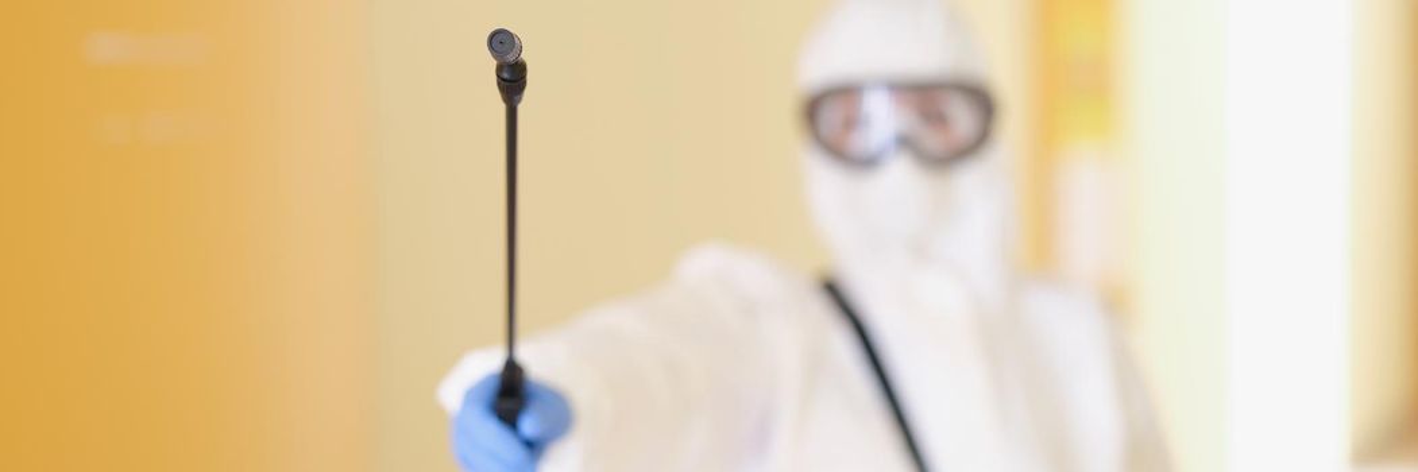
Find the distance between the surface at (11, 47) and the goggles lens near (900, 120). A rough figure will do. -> 1.0 meters
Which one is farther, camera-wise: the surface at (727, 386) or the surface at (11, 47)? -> the surface at (727, 386)
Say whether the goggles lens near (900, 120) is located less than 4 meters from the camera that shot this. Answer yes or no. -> yes
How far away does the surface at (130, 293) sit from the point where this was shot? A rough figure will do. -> 1.8 meters
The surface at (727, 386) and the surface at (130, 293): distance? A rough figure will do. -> 0.5 meters
